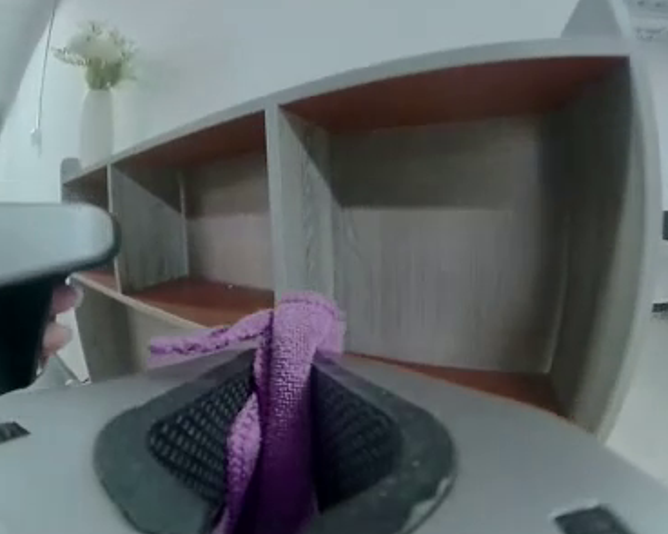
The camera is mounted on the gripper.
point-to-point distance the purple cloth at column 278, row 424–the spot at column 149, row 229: 40.2 cm
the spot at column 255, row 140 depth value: 28.4 cm
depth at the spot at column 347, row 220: 32.3 cm
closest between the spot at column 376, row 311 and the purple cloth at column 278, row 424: The purple cloth at column 278, row 424
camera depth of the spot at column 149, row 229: 37.5 cm
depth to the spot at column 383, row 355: 35.0 cm
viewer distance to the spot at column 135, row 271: 36.1 cm
